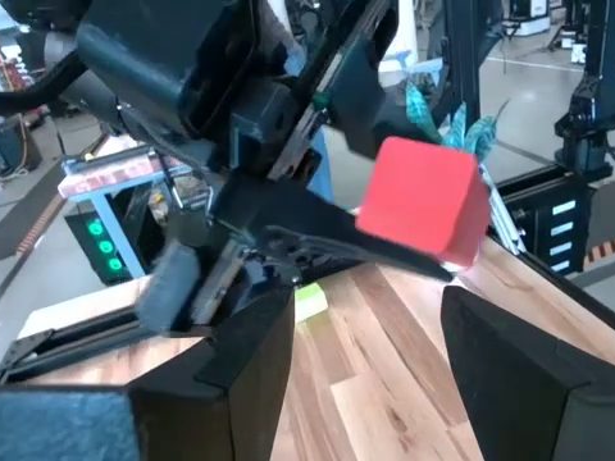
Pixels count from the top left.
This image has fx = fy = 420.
Input: Seen from the camera, which is farther off, the surface at <419, 100> or the surface at <133, 80>?
Output: Farther: the surface at <419, 100>
Input: Seen from the camera, which is farther off, the surface at <533, 117> or the surface at <304, 332>?
Output: Farther: the surface at <533, 117>
Input: Seen from the camera, which is farther off, the surface at <475, 71> or the surface at <48, 295>?
Output: Farther: the surface at <48, 295>
Input: If I'm looking through this camera, how far away is the surface at <159, 352>?
Output: I'd say 23.4 inches.
Input: What distance is there between the surface at <419, 100> and the surface at <133, 80>?
Output: Roughly 19.8 inches.
Input: Distance of the surface at <533, 117> relative to the surface at <48, 295>?
Output: About 147.1 inches apart.
Input: Distance from the surface at <159, 352> to the surface at <304, 332>?
Output: They're about 8.2 inches apart.
